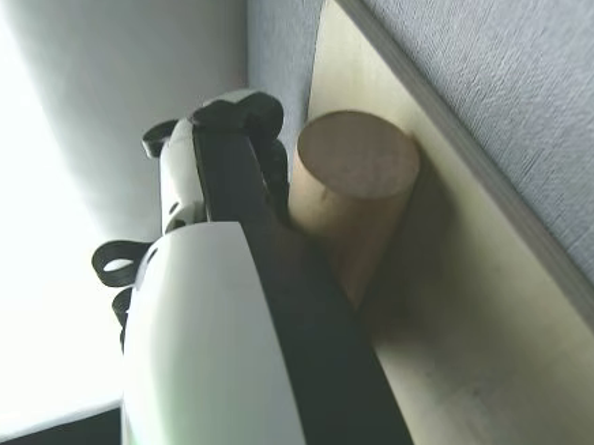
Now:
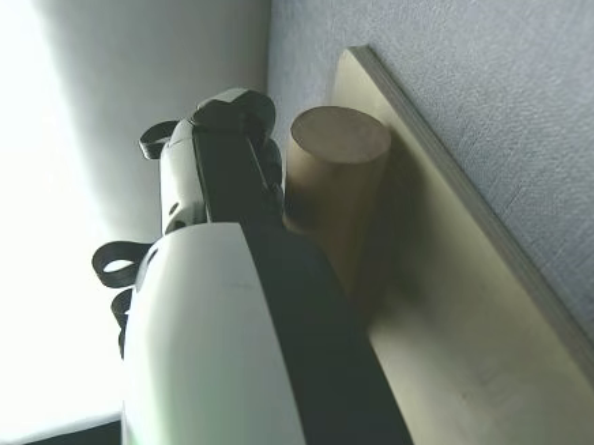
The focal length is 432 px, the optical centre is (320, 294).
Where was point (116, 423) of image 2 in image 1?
[115, 414]
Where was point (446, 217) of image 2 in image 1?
[451, 189]
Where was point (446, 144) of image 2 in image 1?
[449, 103]
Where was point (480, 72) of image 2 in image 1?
[490, 11]
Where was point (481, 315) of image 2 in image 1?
[495, 303]
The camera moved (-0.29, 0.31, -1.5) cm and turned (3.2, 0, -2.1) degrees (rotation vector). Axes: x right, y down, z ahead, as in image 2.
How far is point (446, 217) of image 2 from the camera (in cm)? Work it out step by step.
In image 1: (451, 189)
Lens distortion: small
Corrected for the turn = (451, 189) rotated by (-3.2, 0, 2.1) degrees = (453, 219)
Disparity in x = 453 - 446 = 7 px, too small to triangulate
Depth ~ 10.7 cm
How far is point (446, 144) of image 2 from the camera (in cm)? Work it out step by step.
In image 1: (449, 103)
Lens distortion: small
Corrected for the turn = (449, 103) rotated by (-3.2, 0, 2.1) degrees = (452, 136)
Disparity in y = 136 - 144 = -8 px, too small to triangulate
Depth ~ 10.9 cm
